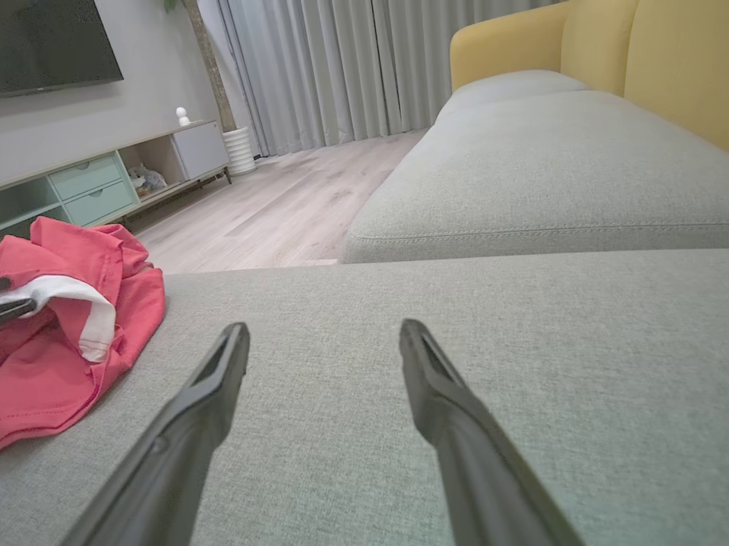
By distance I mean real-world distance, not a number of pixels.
A straight line from the spot at pixel column 254, row 94 to the spot at pixel column 310, row 384 would be 4.087m long.
Of the spot at pixel column 525, row 429 and the spot at pixel column 310, row 384, the lower depth value goes to the spot at pixel column 525, row 429.
In this image, the depth of the spot at pixel column 254, row 94 is roughly 3.712m.
Measured from the camera, the spot at pixel column 118, row 493 is 0.052m away.
